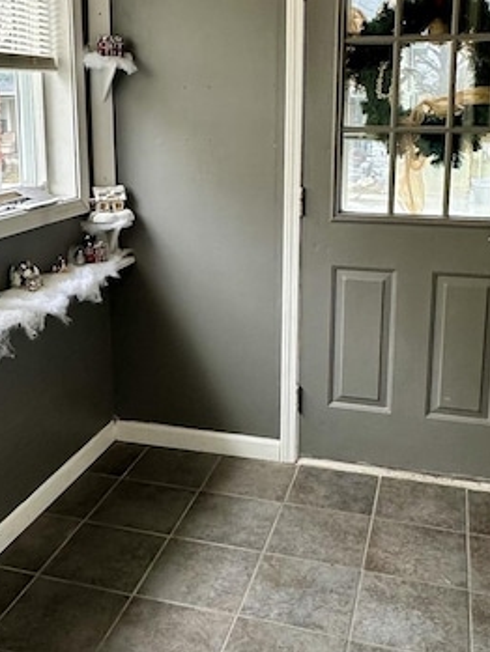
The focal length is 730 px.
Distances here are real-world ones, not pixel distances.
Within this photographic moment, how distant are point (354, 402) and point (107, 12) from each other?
70.2 inches

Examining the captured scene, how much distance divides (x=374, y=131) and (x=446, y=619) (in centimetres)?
158

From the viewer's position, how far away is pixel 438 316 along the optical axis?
2746mm

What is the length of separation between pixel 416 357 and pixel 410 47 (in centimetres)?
113

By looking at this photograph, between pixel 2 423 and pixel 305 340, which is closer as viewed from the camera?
pixel 2 423

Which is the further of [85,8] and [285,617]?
[85,8]

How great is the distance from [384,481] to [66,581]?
125 centimetres

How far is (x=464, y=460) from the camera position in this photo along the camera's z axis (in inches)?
113

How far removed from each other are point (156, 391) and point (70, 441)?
1.41 feet

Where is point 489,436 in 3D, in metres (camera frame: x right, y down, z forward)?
(0.90, 0.39, 2.83)

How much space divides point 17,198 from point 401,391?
1.58m

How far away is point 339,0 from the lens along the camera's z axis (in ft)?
8.24

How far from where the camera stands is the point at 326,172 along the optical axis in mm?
2692

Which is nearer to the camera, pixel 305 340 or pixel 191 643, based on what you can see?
pixel 191 643

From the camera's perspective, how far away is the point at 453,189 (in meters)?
2.62

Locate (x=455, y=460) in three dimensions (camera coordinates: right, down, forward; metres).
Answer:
(0.79, 0.49, 2.89)

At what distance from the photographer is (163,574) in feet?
7.76

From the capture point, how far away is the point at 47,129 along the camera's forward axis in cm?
265

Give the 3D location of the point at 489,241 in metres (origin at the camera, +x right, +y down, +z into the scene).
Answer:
(0.86, -0.31, 2.63)

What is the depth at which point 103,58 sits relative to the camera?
2610 mm

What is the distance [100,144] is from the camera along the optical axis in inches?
110
